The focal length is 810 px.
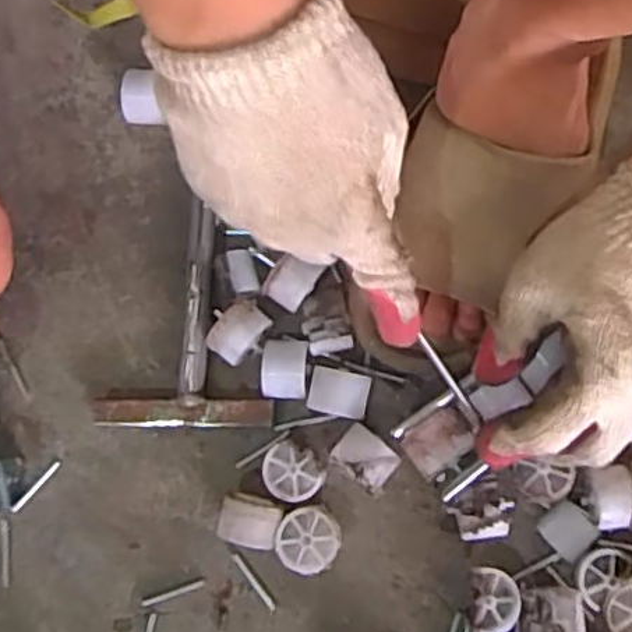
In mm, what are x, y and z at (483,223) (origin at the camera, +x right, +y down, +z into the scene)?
(89, -49, 425)

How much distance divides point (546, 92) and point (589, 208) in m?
0.089

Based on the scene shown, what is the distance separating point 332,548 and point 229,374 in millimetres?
118

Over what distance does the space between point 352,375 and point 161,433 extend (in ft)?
0.398

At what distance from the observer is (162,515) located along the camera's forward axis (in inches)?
19.30

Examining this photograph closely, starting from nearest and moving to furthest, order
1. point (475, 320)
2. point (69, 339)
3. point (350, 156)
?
point (350, 156) → point (475, 320) → point (69, 339)

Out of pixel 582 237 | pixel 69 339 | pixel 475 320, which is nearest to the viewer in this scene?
pixel 582 237

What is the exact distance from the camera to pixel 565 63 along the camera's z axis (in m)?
0.416

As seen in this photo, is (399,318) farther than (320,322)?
No

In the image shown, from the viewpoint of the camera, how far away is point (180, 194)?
0.512 metres

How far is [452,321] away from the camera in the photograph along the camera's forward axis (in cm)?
45.3

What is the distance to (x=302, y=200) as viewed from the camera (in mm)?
310

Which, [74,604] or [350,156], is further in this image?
[74,604]

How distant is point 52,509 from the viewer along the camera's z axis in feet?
1.623

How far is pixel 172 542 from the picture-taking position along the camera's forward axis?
48.8 cm

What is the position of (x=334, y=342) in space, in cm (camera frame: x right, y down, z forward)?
(1.1, 1.5, 47.2)

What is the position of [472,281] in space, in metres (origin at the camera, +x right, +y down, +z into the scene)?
(0.085, -0.019, 0.436)

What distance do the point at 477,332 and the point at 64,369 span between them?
0.250 metres

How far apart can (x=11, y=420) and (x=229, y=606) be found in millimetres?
171

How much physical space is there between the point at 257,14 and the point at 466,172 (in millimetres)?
169

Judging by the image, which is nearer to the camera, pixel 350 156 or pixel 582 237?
pixel 350 156

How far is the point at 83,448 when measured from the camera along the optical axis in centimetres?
49.7

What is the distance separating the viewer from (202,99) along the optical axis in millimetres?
299
